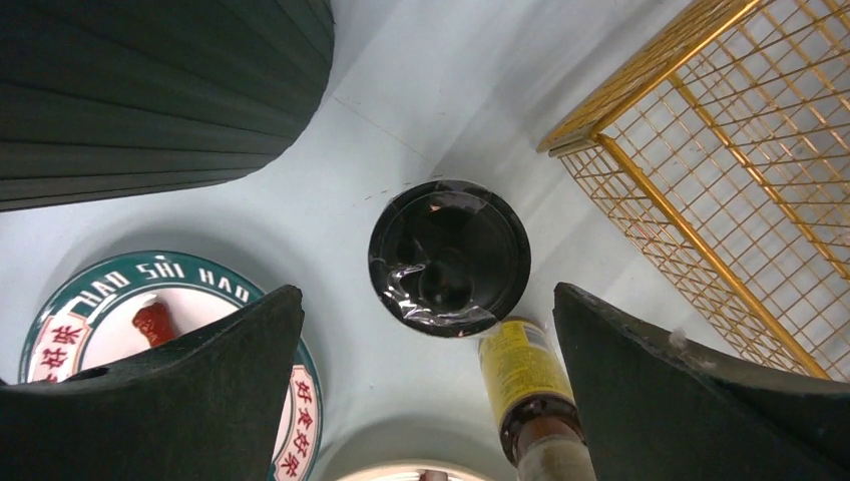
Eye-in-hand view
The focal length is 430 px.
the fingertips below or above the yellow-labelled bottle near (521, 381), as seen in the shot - above
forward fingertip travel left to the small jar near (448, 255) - 1.3 cm
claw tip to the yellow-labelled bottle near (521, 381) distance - 7.2 cm
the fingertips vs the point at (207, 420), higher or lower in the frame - higher
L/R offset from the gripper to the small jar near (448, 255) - 0.8 cm right
